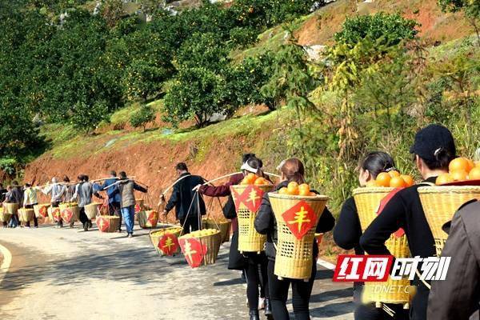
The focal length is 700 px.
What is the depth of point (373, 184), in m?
4.938
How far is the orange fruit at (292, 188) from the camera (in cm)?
648.0
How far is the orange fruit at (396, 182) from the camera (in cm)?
457.4
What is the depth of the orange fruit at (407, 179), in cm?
464.8
